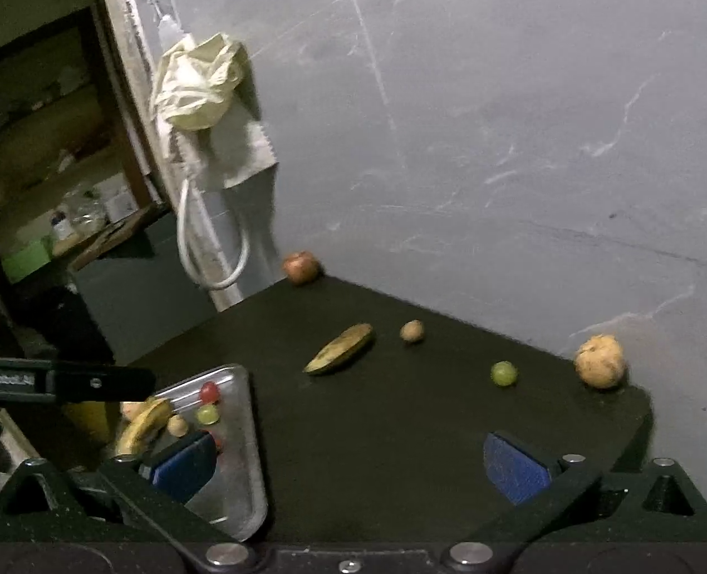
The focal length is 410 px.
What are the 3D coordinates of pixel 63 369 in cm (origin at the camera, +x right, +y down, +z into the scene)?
(-13.6, 3.5, 15.7)

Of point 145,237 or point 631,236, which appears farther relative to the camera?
point 145,237

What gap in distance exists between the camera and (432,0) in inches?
13.55

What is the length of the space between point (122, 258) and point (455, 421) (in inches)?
47.78

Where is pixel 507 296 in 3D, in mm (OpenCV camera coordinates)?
(179, 9, 463)

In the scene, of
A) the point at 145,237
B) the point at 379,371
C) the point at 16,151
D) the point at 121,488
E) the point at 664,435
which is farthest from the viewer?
the point at 16,151

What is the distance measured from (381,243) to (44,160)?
6.676 ft

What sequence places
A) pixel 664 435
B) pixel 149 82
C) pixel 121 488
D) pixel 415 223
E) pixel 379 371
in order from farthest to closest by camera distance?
pixel 149 82
pixel 415 223
pixel 379 371
pixel 664 435
pixel 121 488

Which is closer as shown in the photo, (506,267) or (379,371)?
(506,267)

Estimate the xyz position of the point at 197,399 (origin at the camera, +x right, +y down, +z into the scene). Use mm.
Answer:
(-217, 152, 536)

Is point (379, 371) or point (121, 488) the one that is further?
point (379, 371)

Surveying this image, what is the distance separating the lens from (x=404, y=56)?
41.4 cm

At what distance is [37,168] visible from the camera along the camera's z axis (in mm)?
1643

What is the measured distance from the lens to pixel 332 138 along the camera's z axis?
1.958 ft

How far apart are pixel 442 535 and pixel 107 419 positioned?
534 mm

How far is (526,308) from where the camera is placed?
0.445 meters

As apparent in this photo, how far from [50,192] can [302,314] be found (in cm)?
193.0

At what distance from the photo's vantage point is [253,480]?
0.359 metres

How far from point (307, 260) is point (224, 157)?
10.74 inches

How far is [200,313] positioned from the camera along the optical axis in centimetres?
142.3

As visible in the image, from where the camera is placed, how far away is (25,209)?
1666mm

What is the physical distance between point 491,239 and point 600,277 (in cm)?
13.4

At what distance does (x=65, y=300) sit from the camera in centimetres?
159.9
